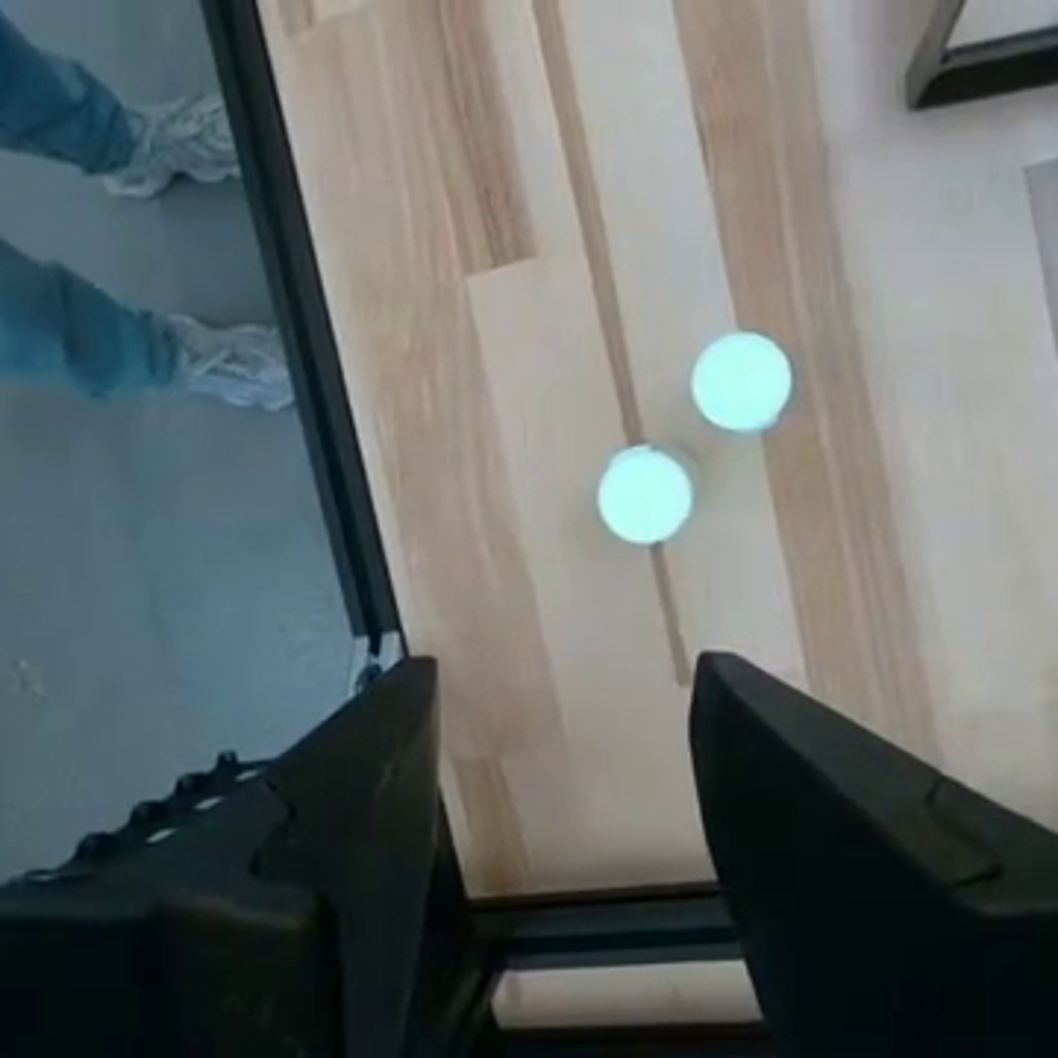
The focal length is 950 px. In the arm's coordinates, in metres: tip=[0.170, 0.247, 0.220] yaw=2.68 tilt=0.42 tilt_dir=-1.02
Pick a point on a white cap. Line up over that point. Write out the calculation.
White cap: at (648, 489)
Spot straight below the gripper: (747, 501)
Offset right in the picture ≈ -0.022 m
Offset up in the picture ≈ 0.008 m
Picture right, in the arm's axes = (cos(yaw), sin(yaw)) = (cos(2.68), sin(2.68)) = (-0.895, 0.445)
Picture up, in the arm's axes = (-sin(yaw), cos(yaw)) = (-0.445, -0.895)
Move = offset right · picture right + offset up · picture up = -0.022 · (-0.895, 0.445) + 0.008 · (-0.445, -0.895) = (0.016, -0.017) m
Target = tip + move = (0.170, 0.247) + (0.016, -0.017) = (0.186, 0.230) m
Distance to move = √(0.016² + (-0.017)²) = 0.023 m
Lined up already (within 0.02 m)? 0.023 ≥ 0.02, so no
